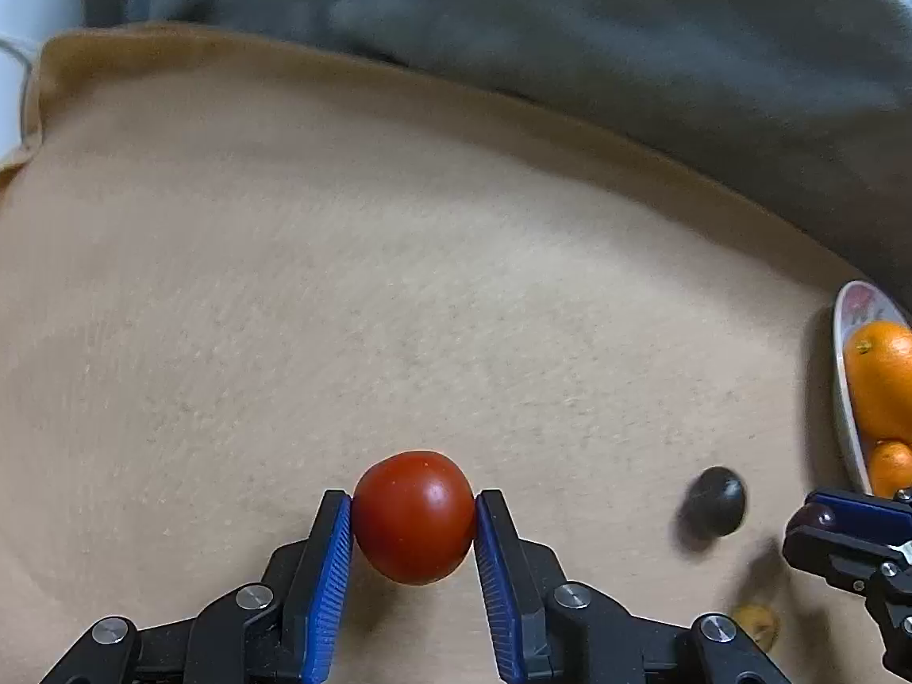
Given the red tomato at 412,505, is the cloth at 244,272 left or right of it in the image?
Options: left | right
left
Does the red tomato at 412,505 have a width smaller than 1 centimetre?
Options: No | Yes
No
If the robot picked up the cloth at 244,272 and set it down at the red tomato at 412,505, would the object move farther from the camera or closer to the camera?
Options: closer | farther
closer
The cloth at 244,272 remains still. In the picture, must the red tomato at 412,505 travel down or up to get to it?
Options: down | up
up
